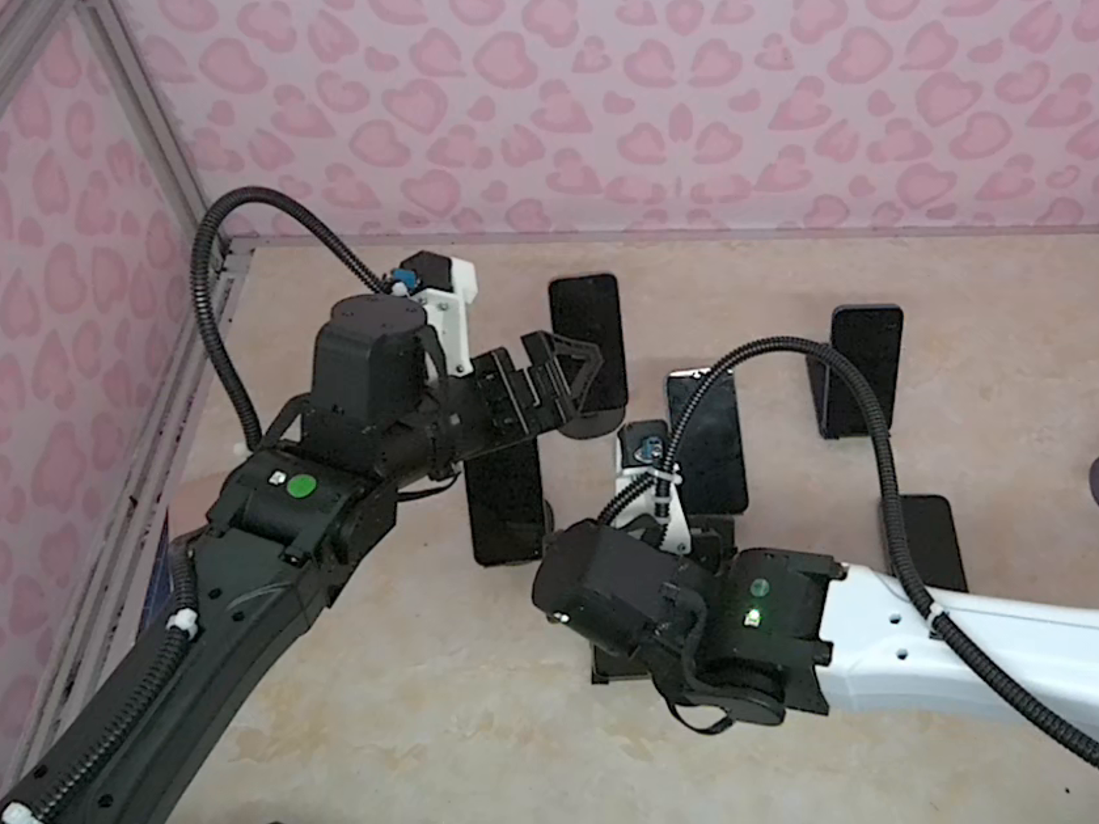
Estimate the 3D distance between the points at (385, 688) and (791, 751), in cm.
36.2
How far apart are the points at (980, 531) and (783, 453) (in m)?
0.208
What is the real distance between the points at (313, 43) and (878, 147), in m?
0.654
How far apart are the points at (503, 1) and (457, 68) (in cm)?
10.0
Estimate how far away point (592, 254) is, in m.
1.213
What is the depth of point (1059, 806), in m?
0.818
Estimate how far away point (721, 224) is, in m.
1.260
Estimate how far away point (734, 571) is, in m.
0.554
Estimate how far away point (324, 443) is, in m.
0.573
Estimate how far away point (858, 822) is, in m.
0.808
